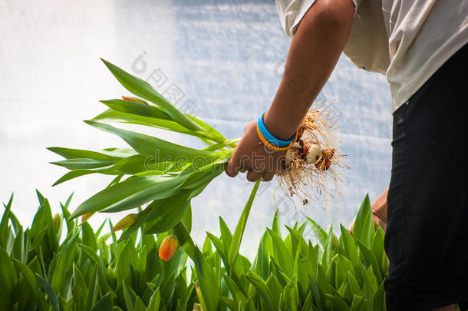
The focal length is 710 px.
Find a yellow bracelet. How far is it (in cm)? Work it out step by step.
Position in the image: (275, 147)
Opposite edges: (260, 140), (293, 143)
Span in the image = sqrt((293 - 260)^2 + (143 - 140)^2) = 33 px
Physical span ≈ 5.6 cm
Distance from the camera = focal length * physical span / span in the image = 710 * 5.6 / 33 = 120.5 cm
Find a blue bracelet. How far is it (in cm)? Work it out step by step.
Position in the image: (271, 137)
Opposite edges: (257, 121), (287, 146)
Span in the image = sqrt((287 - 257)^2 + (146 - 121)^2) = 39 px
Physical span ≈ 6.5 cm
Distance from the camera = focal length * physical span / span in the image = 710 * 6.5 / 39 = 118.3 cm
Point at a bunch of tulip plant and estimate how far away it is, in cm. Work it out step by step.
Position in the image: (175, 161)
Opposite edges: (55, 163), (341, 157)
Span in the image = sqrt((341 - 55)^2 + (163 - 157)^2) = 286 px
Physical span ≈ 53.9 cm
Distance from the camera = focal length * physical span / span in the image = 710 * 53.9 / 286 = 133.8 cm
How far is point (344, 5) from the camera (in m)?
1.051
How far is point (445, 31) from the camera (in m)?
1.011
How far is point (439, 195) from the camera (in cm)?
102.7
